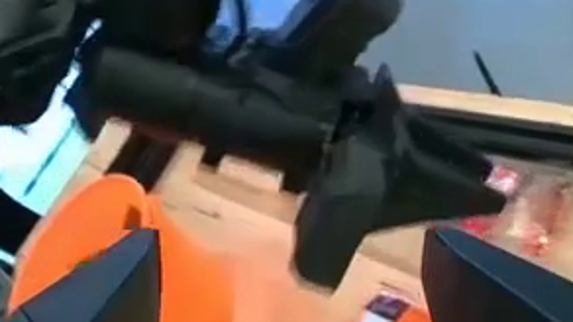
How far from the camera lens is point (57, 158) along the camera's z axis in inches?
111.19

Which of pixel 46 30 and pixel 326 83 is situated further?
pixel 326 83

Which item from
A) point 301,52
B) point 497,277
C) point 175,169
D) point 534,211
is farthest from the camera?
point 175,169

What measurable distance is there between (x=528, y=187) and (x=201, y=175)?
31.9 cm

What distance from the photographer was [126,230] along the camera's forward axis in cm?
53.0

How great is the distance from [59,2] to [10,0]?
0.076 feet

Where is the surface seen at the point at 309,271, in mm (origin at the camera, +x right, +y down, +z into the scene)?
(8, 43, 252)

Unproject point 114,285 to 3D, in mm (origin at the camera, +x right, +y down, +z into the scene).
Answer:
(-22, 16, 80)

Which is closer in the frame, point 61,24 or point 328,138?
point 61,24

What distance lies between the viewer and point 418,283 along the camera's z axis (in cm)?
41.4

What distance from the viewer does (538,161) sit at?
408 millimetres

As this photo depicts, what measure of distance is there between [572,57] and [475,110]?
47.90 inches

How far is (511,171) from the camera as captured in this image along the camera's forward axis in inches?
16.29

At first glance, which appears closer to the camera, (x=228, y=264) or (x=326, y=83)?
(x=326, y=83)

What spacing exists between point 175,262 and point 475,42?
1.457m

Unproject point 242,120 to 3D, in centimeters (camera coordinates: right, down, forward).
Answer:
(-2.0, -1.8, 29.0)

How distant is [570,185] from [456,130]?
8.6cm

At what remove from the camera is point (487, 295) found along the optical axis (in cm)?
8.6

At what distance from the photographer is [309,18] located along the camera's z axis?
285 mm

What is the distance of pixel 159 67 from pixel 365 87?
10.3cm

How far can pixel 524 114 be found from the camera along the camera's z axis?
41.5 centimetres

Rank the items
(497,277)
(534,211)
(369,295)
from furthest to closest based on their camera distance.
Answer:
(369,295)
(534,211)
(497,277)

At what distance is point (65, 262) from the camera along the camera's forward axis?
518 millimetres
